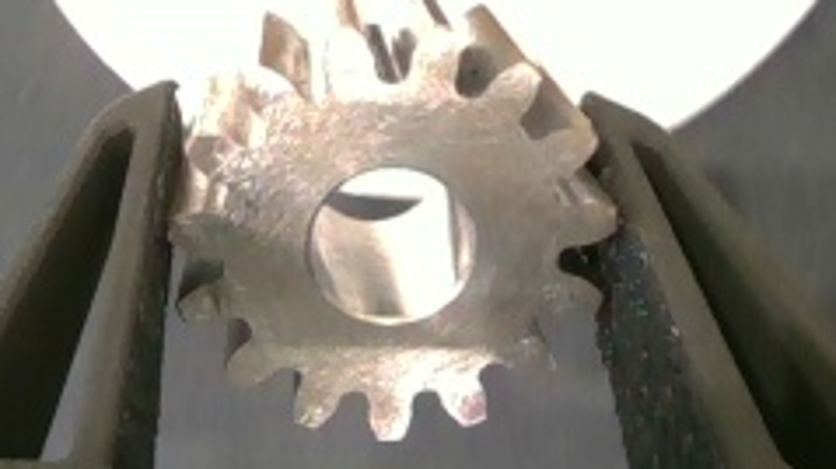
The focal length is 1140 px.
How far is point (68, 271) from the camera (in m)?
0.098
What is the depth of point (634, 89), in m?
0.184
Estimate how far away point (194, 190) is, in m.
0.105
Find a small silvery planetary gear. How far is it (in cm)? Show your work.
Location: (414, 281)
Endpoints: (227, 360), (541, 70)
Apparent span = sqrt((541 - 227)^2 + (360 - 70)^2) = 427 px
Real span ≈ 4.0 cm
Distance = focal length * real span / apparent span = 1140 * 4.0 / 427 = 10.7 cm
